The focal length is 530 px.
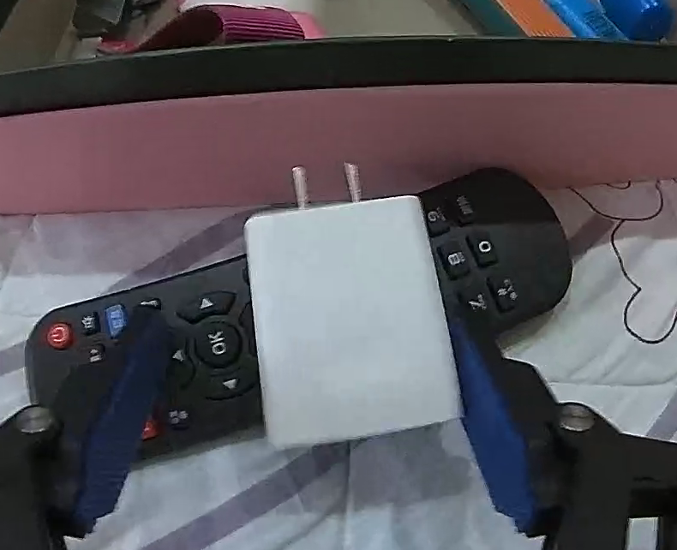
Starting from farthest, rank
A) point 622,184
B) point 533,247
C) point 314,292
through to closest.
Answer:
point 622,184, point 533,247, point 314,292

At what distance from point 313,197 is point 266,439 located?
6.8cm

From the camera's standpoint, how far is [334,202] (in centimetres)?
15.2

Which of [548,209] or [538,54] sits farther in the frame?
[548,209]

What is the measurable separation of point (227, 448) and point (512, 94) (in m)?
0.11

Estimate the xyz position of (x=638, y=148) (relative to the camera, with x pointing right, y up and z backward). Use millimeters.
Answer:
(94, 35, -141)

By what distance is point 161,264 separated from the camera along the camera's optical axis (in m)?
0.14

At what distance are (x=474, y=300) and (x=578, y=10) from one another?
12.6 centimetres

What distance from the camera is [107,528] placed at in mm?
111

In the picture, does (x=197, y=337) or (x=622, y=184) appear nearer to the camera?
(x=197, y=337)

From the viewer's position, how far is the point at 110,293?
130 millimetres

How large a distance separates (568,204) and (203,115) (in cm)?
11.2

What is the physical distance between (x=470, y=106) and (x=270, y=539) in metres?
0.11

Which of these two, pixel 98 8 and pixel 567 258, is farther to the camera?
pixel 98 8

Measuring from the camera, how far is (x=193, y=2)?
14.4 centimetres

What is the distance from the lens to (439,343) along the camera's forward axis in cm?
10.1

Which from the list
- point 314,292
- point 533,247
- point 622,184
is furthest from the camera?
point 622,184

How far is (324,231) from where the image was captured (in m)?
0.11

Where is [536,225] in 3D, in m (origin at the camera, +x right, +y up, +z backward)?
(0.054, 0.012, -0.137)

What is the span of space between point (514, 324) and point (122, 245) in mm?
111

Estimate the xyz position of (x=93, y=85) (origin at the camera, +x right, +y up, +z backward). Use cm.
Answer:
(-5.7, 4.2, -10.7)

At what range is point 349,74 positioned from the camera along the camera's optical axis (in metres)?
0.11

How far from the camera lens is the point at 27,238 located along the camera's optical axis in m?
0.14
